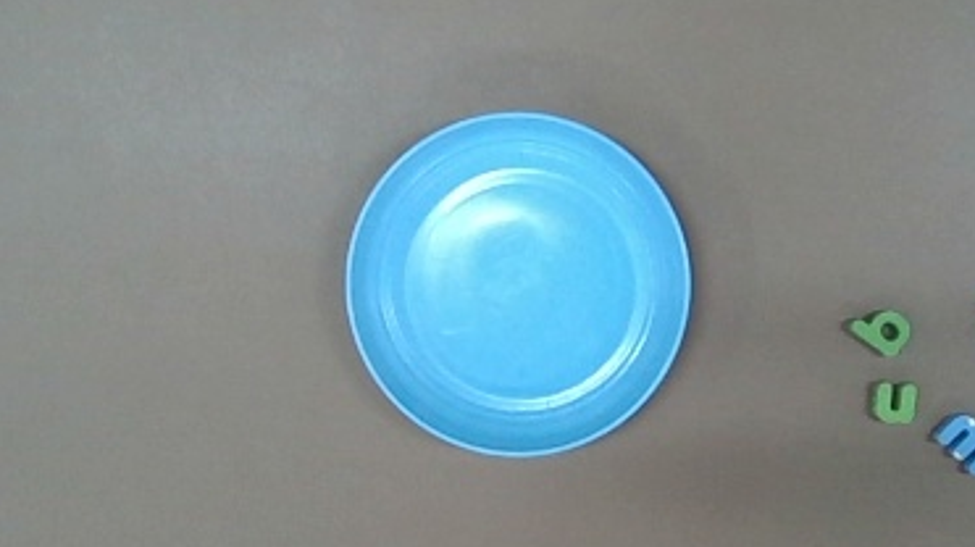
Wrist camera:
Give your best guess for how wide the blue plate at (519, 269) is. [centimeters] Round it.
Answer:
20 cm
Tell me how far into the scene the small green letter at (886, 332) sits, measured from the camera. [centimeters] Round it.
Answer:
61 cm
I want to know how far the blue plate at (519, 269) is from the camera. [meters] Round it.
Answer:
0.61 m
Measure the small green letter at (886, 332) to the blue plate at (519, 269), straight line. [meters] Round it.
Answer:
0.22 m
